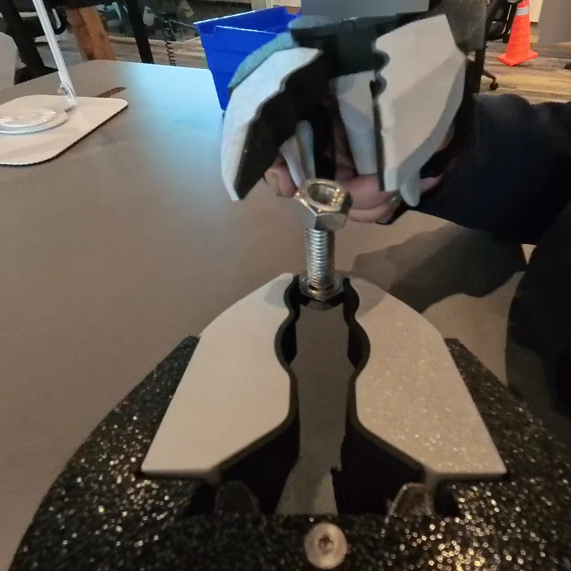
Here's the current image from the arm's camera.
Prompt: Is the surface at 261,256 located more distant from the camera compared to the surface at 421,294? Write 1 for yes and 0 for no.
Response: 1

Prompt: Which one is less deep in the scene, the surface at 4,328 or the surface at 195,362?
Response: the surface at 195,362

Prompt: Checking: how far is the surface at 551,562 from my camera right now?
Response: ~45 mm

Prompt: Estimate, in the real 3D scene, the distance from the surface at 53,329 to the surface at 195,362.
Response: ~199 mm

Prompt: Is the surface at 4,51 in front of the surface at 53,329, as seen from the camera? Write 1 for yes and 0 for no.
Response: 0

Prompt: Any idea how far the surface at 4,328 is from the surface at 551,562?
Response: ~296 mm

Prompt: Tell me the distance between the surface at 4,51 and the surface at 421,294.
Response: ~2909 mm

